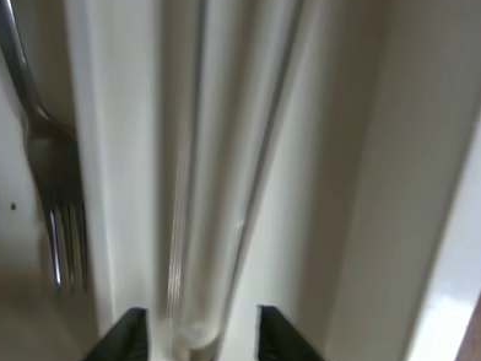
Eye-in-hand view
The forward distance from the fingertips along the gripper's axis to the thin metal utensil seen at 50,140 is 7.1 cm.
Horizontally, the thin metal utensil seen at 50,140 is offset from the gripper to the left.
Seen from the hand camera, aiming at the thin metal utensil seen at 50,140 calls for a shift up.
